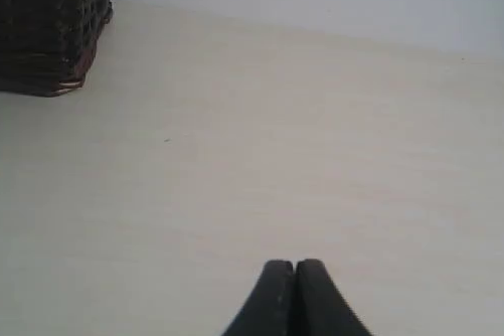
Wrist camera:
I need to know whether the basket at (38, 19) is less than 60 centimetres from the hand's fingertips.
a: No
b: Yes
b
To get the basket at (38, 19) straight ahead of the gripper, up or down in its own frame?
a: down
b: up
b
